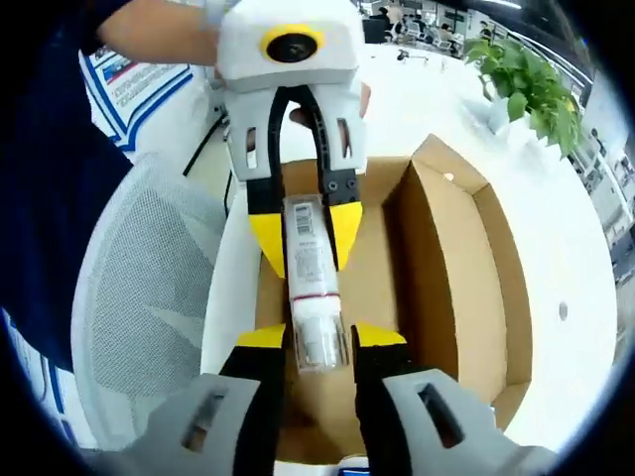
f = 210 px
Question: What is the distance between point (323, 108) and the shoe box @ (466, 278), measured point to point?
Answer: 0.187 m

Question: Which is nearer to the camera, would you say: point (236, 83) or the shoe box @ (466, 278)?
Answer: point (236, 83)

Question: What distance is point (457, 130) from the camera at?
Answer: 0.378 m

